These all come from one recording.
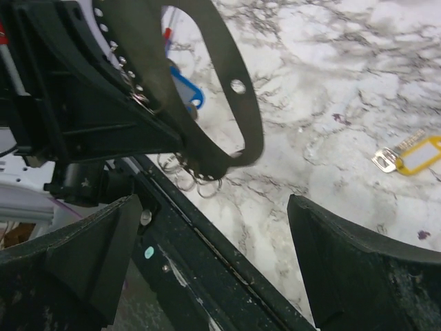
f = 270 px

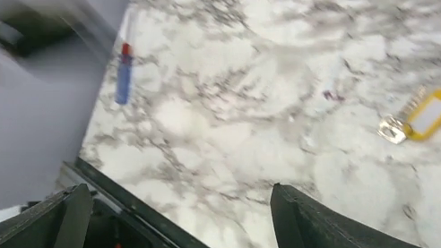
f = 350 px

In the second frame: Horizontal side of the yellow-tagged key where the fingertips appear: left
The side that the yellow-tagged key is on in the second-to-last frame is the right.
